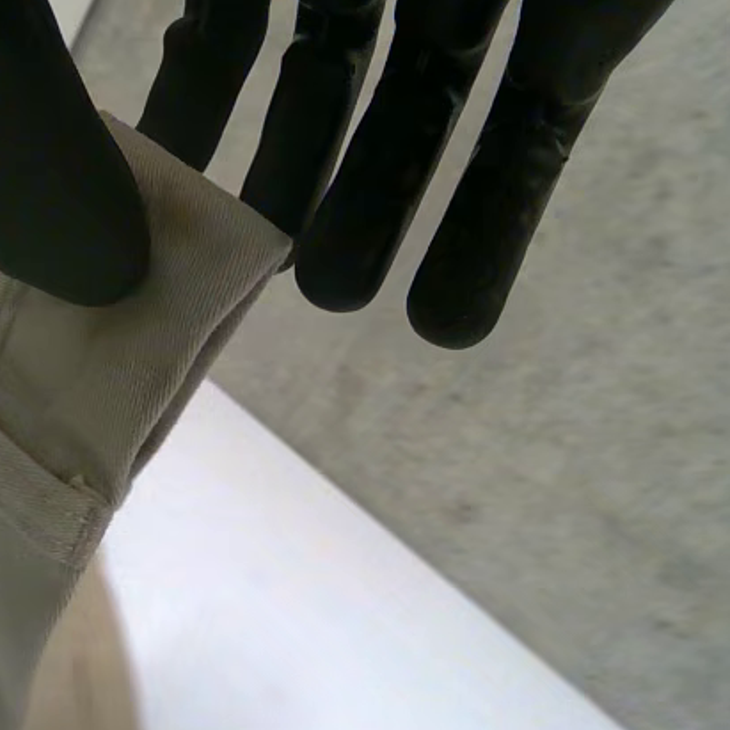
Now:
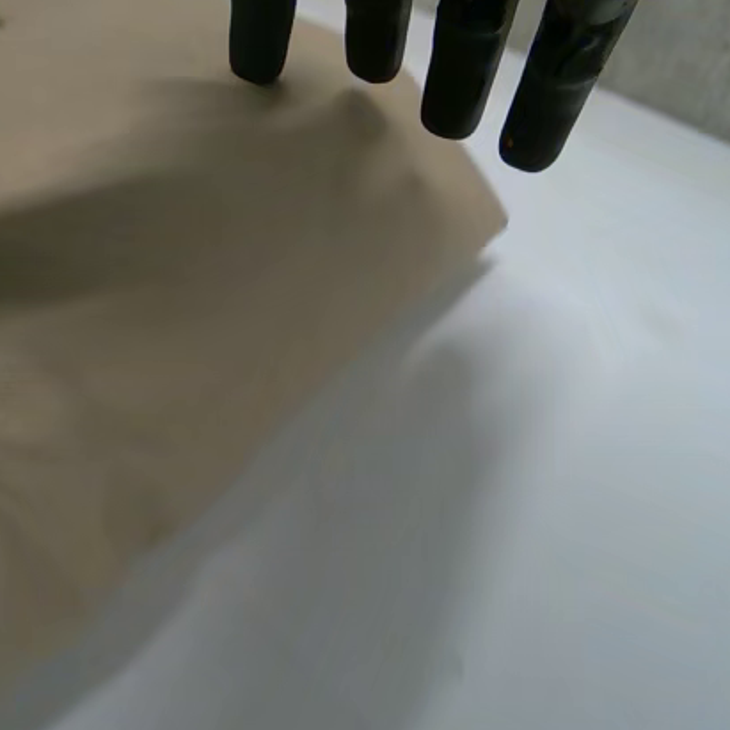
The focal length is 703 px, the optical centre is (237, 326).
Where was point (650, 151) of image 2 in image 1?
[325, 530]
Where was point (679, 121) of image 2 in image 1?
[351, 500]
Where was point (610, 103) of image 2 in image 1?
[311, 483]
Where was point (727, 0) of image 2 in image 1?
[380, 434]
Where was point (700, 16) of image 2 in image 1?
[367, 439]
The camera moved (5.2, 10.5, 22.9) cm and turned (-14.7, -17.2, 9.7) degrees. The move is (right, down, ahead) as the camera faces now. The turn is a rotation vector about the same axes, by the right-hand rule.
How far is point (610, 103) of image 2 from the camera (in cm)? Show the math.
In image 1: (311, 483)
Lens distortion: small
Without the rotation = (311, 483) rotated by (14.7, 17.2, -9.7) degrees = (546, 271)
Disparity in y = 271 - 103 = 168 px
Pixels from centre = 271 - 326 = -55 px
Depth = (focal length · move down - pixels from centre · move ahead) / disparity = (703 · 10.5 - (-55) · 22.9) / 168 = (7381.5 - (-1259.5)) / 168 = 8641 / 168 = 51.4 cm
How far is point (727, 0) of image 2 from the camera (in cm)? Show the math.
In image 1: (380, 434)
Lens distortion: too large to triangulate
Depth by eye ≈ 48.0 cm
